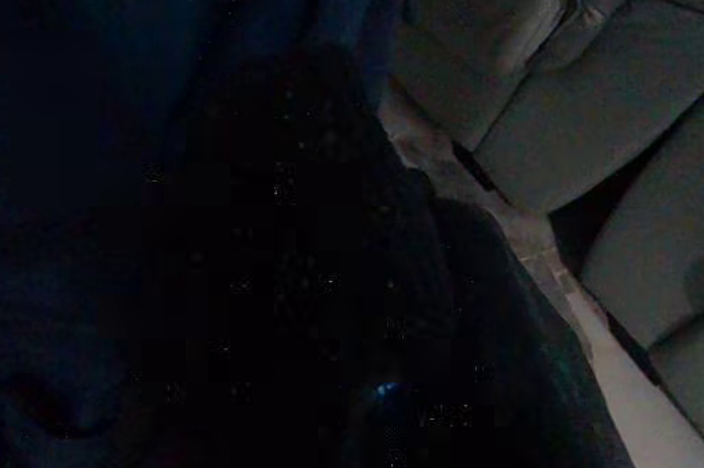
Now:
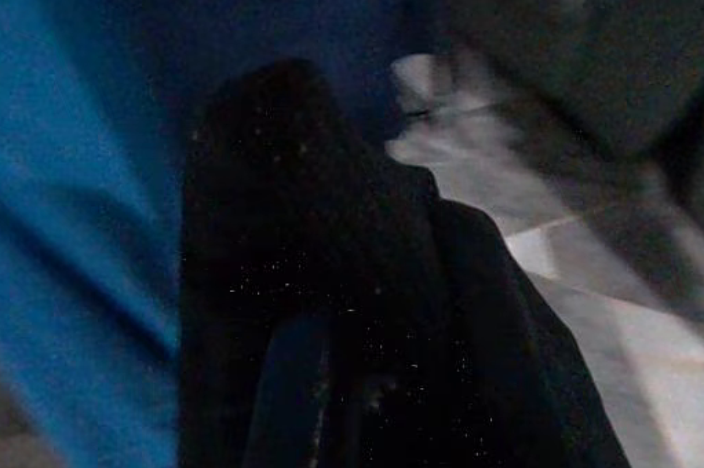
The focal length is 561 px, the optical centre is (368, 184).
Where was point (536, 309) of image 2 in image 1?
on the gripper
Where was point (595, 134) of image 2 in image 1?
[501, 188]
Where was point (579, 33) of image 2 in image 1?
[506, 90]
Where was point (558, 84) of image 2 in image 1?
[472, 133]
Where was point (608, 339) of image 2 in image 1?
hidden
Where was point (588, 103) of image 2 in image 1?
[501, 159]
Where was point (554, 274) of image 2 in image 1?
hidden
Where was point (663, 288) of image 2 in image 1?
hidden
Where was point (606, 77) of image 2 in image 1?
[525, 138]
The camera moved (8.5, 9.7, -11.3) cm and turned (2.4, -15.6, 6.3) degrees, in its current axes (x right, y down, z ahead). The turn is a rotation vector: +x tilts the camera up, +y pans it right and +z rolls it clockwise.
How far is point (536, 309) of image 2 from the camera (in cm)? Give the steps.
Match in image 1: it moves with the camera, so can't triangulate
Estimated depth ≈ 7.3 cm
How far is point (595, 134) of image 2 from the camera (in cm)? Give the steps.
Match in image 1: (501, 188)
Lens distortion: small
Without the rotation = (501, 188) rotated by (-2.4, 15.6, -6.3) degrees = (679, 188)
Shift in x = 679 - 595 = 84 px
Pixels from centre = 679 - 368 = 311 px
Depth = (focal length * move right - pixels from centre * move ahead) / shift = (561 * 8.5 - 311 * (-11.3)) / 84 = (4768.5 - (-3514.3)) / 84 = 8282.8 / 84 = 98.6 cm
